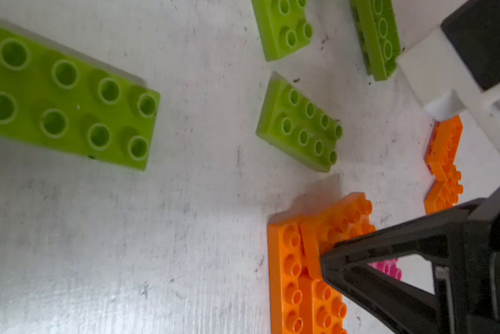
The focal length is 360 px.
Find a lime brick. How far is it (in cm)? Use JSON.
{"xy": [297, 128], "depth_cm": 20.5}
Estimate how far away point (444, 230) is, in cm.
16.7
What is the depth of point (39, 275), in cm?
13.2
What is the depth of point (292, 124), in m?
0.198
